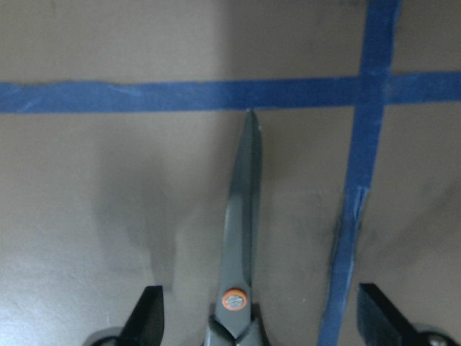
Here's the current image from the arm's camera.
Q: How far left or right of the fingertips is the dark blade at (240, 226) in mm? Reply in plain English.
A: To line the gripper up with the dark blade at (240, 226), it needs to move 9 millimetres to the left.
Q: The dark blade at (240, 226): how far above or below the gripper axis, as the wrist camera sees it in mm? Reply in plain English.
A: Measured in the wrist cam image, the dark blade at (240, 226)'s vertical distance from the end effector's aim line is 39 millimetres up.
